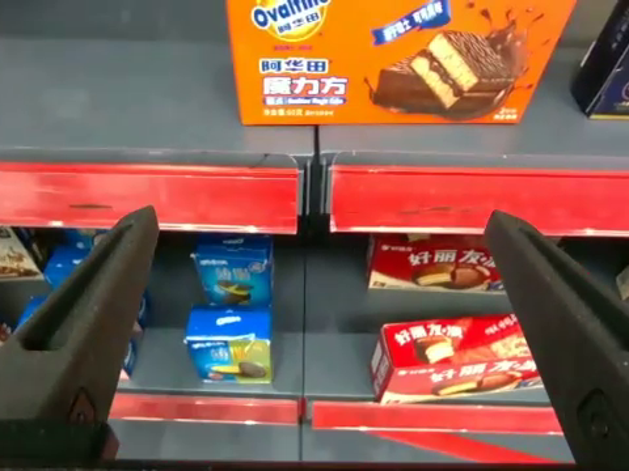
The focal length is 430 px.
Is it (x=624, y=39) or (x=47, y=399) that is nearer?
(x=47, y=399)

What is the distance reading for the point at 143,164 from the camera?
24.9 cm

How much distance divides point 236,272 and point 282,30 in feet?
1.166

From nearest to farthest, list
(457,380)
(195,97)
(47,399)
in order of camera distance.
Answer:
1. (47,399)
2. (195,97)
3. (457,380)

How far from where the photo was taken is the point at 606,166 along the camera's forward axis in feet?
0.829

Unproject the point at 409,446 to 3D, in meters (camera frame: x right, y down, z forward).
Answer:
(0.137, 0.307, 0.625)

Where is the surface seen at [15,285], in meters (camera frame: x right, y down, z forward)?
(-0.445, 0.075, 0.611)

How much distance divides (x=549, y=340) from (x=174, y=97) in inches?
10.47

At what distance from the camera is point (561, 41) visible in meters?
0.336

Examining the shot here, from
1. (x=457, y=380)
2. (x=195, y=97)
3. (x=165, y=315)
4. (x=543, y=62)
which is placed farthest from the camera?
(x=165, y=315)

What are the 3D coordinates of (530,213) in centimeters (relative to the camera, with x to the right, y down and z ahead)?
(12.7, -1.3, 25.8)

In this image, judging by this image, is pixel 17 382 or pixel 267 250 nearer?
pixel 17 382

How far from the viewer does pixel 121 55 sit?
12.61 inches

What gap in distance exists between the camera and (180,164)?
0.248 m

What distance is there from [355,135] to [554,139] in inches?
4.65

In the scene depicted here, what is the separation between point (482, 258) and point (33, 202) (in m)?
0.518

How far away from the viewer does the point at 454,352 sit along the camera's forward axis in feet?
1.546

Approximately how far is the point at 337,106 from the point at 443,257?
0.377 metres

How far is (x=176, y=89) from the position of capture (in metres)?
0.292

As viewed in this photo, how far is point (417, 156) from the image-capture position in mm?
251

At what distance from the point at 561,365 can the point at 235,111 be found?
0.779 feet

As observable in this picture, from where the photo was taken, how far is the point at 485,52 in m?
0.233

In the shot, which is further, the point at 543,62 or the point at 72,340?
the point at 543,62
